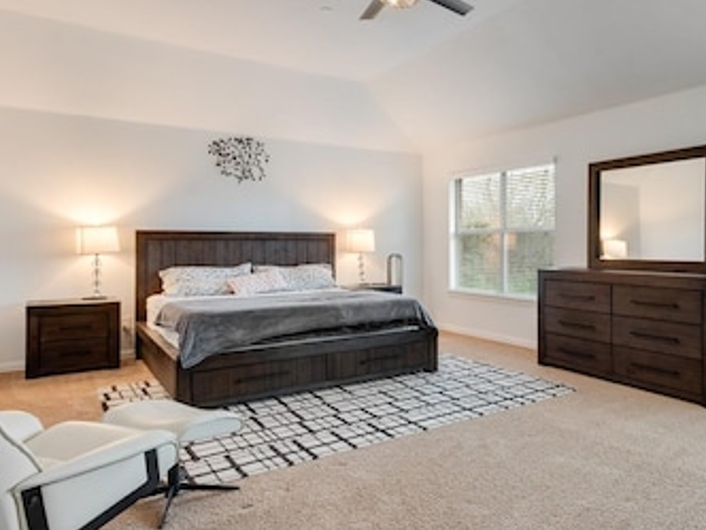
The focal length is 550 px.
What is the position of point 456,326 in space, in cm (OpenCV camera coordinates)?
(140, 80, 708)

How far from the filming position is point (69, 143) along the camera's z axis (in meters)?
5.76

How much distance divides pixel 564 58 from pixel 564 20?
0.47 metres

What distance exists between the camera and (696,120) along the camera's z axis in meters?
4.10

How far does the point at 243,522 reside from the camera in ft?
8.15

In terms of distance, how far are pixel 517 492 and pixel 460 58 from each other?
404 cm

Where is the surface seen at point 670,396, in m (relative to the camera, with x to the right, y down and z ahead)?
(2.39, 0.99, 3.80)

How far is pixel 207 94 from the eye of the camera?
19.3 feet

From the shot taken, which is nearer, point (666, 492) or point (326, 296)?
point (666, 492)

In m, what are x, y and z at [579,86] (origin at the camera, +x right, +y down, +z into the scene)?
(2.11, -1.65, 4.74)

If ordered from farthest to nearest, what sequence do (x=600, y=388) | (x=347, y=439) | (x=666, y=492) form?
(x=600, y=388) > (x=347, y=439) > (x=666, y=492)

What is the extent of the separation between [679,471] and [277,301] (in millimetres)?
3252

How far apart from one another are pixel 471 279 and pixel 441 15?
3476 mm

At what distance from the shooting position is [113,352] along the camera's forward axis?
546cm

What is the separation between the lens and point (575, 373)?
4649 millimetres

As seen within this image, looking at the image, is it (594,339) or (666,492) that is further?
(594,339)

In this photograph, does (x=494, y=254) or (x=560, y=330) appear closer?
(x=560, y=330)

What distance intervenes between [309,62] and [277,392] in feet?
10.9

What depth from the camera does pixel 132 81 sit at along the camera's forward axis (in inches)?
219

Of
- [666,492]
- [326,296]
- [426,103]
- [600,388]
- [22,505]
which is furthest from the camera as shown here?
[426,103]

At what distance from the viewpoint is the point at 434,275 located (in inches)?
293

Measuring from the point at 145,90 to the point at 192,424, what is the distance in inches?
163

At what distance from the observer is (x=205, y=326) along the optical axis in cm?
405
